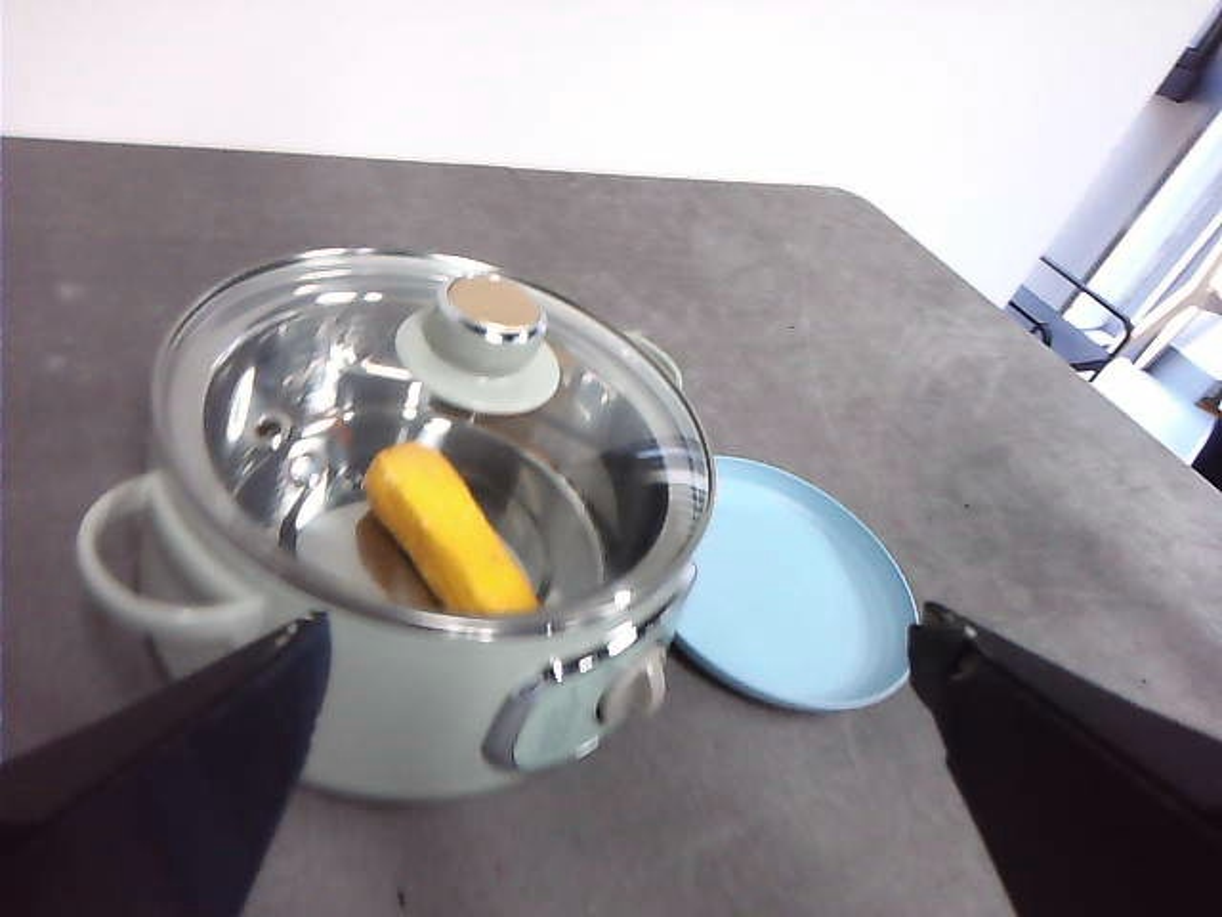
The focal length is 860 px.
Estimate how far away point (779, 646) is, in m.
0.52
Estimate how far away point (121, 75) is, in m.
0.67
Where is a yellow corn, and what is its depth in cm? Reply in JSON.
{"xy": [449, 532], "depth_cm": 39.6}
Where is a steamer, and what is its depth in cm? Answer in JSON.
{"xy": [422, 572], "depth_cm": 40.3}
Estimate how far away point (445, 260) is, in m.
0.47
